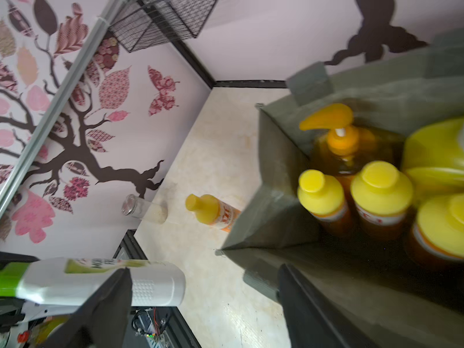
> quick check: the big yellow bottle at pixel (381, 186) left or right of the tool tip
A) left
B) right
B)
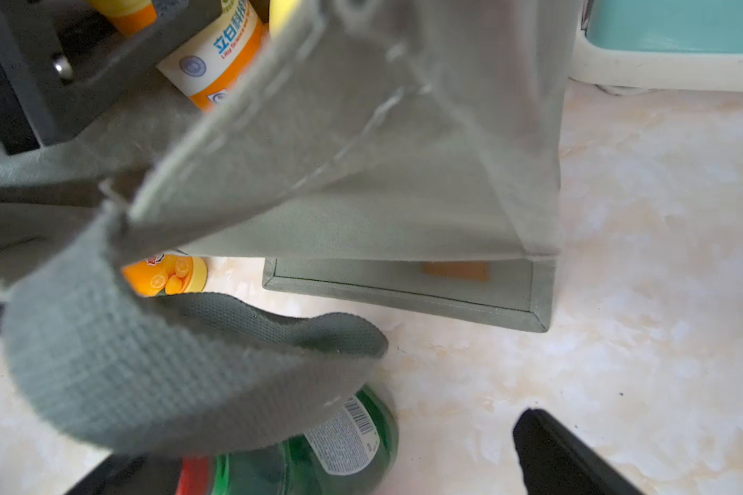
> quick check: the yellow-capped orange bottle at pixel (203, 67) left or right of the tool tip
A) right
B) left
B)
